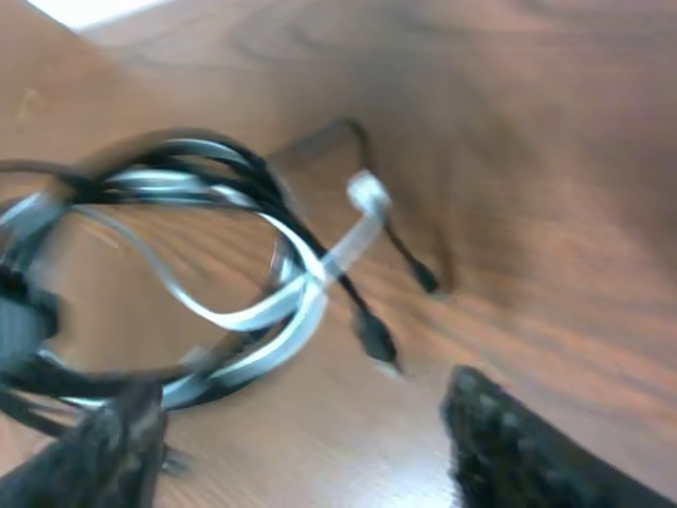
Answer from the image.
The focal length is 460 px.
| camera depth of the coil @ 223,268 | 39.0 centimetres |
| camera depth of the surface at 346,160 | 35.3 centimetres |
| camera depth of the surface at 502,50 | 31.1 centimetres |
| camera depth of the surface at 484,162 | 29.5 centimetres |
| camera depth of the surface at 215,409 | 35.2 centimetres |
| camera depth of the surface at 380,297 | 30.7 centimetres |
